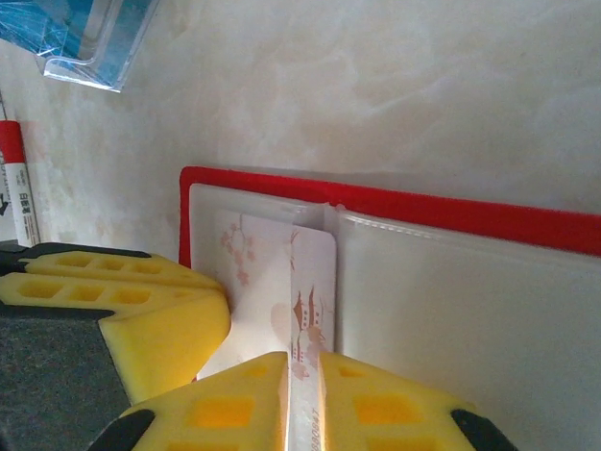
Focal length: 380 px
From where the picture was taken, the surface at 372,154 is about 9.0 cm away.
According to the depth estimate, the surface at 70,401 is 9.5 cm from the camera.
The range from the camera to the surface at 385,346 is 8.9 cm.
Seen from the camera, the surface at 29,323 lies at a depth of 8.9 cm.
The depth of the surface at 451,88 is 7.5 cm.
